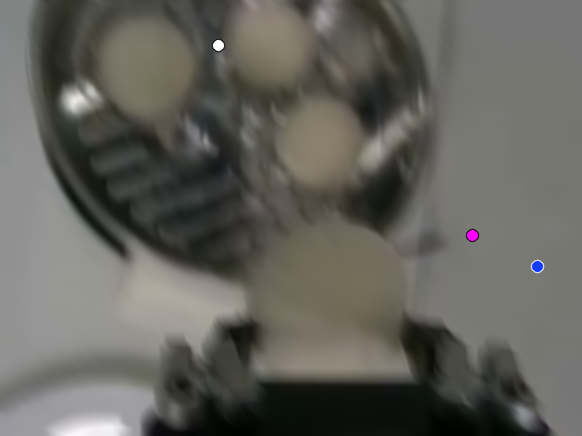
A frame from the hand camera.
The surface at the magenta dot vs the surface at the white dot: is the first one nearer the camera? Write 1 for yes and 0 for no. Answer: 0
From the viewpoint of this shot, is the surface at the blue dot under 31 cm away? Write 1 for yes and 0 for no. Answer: 0
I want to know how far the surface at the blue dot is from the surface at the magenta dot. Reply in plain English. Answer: Around 10.9 cm.
